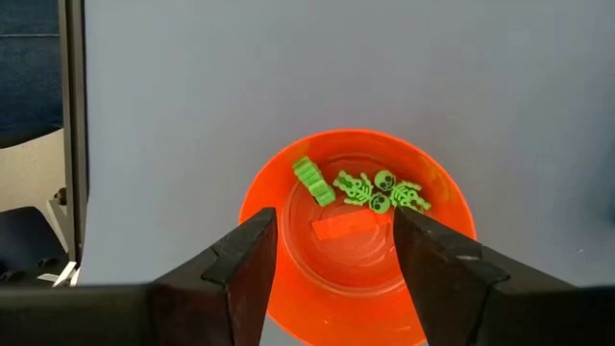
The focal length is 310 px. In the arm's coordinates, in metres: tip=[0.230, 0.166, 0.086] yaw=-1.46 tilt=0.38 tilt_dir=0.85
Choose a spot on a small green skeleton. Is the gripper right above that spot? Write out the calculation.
Small green skeleton: pixel (357, 187)
Spot straight below the gripper: (358, 193)
Gap right in the picture: about -0.001 m
Gap up in the picture: about 0.003 m
Picture right, in the arm's axes = (cos(yaw), sin(yaw)) = (cos(-1.46), sin(-1.46)) = (0.111, -0.994)
Picture up, in the arm's axes = (-sin(yaw), cos(yaw)) = (0.994, 0.111)
Move = gap right * picture right + gap up * picture up = -0.001 * (0.111, -0.994) + 0.003 * (0.994, 0.111) = (0.003, 0.001) m
Target = tip + move = (0.230, 0.166) + (0.003, 0.001) = (0.233, 0.167) m
Distance to move = sqrt(0.003^2 + 0.001^2) = 0.003 m
Lined up (within 0.02 m)? 0.003 < 0.02, so yes
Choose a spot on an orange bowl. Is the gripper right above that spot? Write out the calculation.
Orange bowl: pixel (340, 302)
Spot straight below the gripper: (358, 193)
Gap right in the picture: about -0.011 m
Gap up in the picture: about -0.068 m
Picture right, in the arm's axes = (cos(yaw), sin(yaw)) = (cos(-1.46), sin(-1.46)) = (0.111, -0.994)
Picture up, in the arm's axes = (-sin(yaw), cos(yaw)) = (0.994, 0.111)
Move = gap right * picture right + gap up * picture up = -0.011 * (0.111, -0.994) + (-0.068) * (0.994, 0.111) = (-0.069, 0.003) m
Target = tip + move = (0.230, 0.166) + (-0.069, 0.003) = (0.161, 0.169) m
Distance to move = sqrt((-0.069)^2 + 0.003^2) = 0.069 m
Lined up (within 0.02 m)? 0.069 >= 0.02, so no
